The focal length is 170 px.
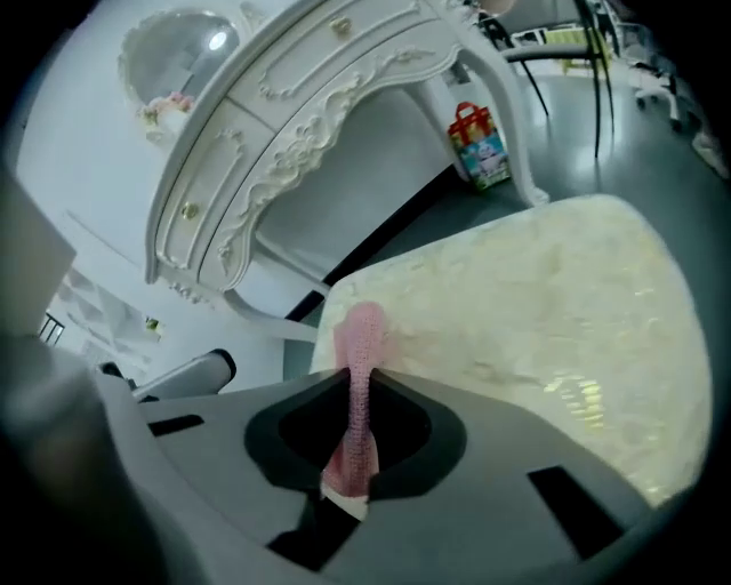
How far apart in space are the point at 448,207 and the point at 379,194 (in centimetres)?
32.1

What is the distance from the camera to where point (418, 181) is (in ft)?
2.291

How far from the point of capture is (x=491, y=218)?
21.28 inches

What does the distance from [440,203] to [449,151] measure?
24.5 cm

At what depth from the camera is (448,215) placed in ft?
2.263

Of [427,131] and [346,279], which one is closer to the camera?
[346,279]

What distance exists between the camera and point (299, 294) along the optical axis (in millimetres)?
997

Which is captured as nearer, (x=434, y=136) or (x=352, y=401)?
(x=352, y=401)

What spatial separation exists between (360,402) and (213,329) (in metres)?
1.124

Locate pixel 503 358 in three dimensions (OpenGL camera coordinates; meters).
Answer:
(0.073, -0.038, -0.072)

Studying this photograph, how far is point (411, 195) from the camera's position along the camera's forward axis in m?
0.745

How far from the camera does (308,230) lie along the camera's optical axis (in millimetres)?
756

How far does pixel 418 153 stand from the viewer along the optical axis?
0.613 m

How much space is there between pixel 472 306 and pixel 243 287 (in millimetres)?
1083

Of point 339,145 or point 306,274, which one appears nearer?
point 339,145

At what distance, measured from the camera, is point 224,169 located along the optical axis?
0.709 feet

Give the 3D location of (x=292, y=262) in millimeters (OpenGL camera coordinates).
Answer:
(-366, 123, -850)

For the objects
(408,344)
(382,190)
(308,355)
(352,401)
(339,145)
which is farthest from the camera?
(308,355)

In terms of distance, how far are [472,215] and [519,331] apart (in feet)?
2.345

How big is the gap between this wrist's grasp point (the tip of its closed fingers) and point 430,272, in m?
0.090

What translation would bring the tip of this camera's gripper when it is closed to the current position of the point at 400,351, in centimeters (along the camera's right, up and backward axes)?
(3.3, 0.7, -0.9)

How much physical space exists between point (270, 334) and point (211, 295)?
215 mm

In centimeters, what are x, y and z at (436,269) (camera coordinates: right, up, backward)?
(5.6, 1.3, -12.7)

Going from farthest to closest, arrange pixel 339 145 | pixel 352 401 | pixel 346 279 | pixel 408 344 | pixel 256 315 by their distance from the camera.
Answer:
pixel 339 145 → pixel 256 315 → pixel 346 279 → pixel 408 344 → pixel 352 401

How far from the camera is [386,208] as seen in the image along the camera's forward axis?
765 mm

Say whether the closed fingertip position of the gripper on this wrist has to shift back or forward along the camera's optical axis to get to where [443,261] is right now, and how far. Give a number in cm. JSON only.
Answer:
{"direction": "forward", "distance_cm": 2.0}

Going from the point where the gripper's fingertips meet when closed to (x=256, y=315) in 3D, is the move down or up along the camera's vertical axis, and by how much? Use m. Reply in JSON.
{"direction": "down", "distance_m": 0.038}
